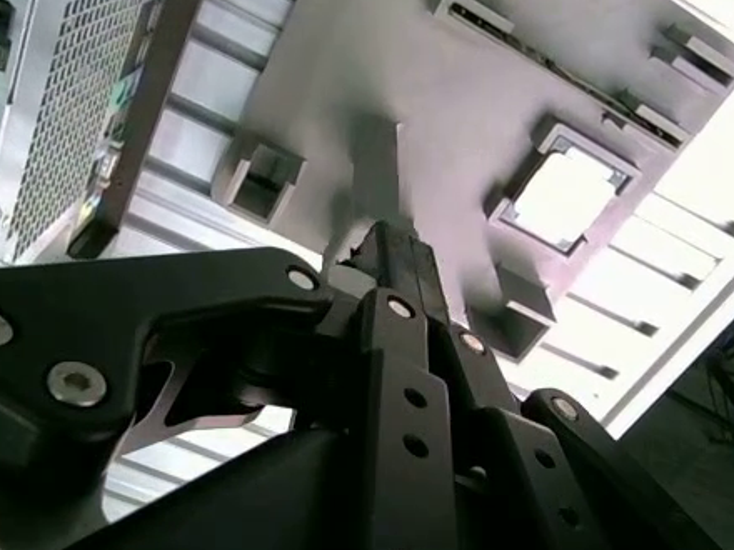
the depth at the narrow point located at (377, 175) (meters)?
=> 0.30 m
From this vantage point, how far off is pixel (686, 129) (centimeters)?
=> 36 cm
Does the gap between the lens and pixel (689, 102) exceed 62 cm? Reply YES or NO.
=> NO
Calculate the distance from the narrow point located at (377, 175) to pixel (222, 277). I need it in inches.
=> 8 in
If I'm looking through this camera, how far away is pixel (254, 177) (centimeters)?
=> 36 cm
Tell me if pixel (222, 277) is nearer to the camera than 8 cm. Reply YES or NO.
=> NO
